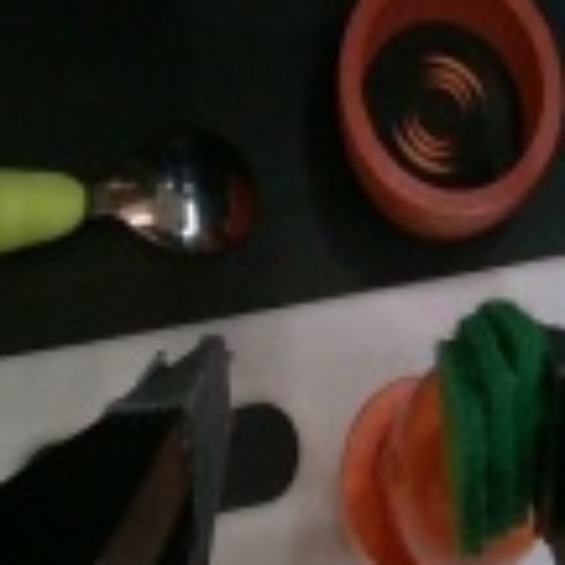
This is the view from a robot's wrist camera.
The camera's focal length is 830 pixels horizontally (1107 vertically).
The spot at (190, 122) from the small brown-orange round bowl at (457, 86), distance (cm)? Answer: 8.6 cm
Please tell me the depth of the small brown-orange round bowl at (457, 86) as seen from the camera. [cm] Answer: 26.0 cm
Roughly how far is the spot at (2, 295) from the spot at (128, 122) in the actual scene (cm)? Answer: 5.6 cm
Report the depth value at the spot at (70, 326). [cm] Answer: 25.1 cm
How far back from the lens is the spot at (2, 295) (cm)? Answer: 25.4 cm
